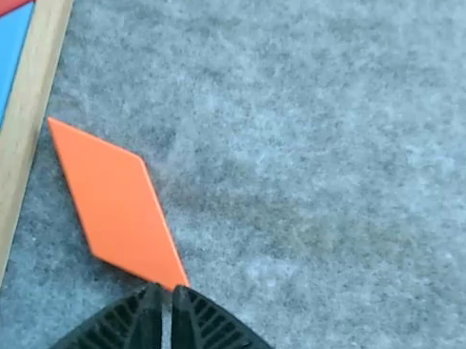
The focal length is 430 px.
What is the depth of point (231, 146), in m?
0.153
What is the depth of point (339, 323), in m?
0.145
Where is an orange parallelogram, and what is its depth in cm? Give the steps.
Position in the image: (127, 233)
Edges: (79, 215), (154, 188)
Span in pixels = √((154 − 79)² + (215 − 188)²) = 80 px
Physical span ≈ 2.5 cm
Depth = focal length × physical span / span in pixels = 430 × 2.5 / 80 = 13.4 cm
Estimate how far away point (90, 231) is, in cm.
13.4
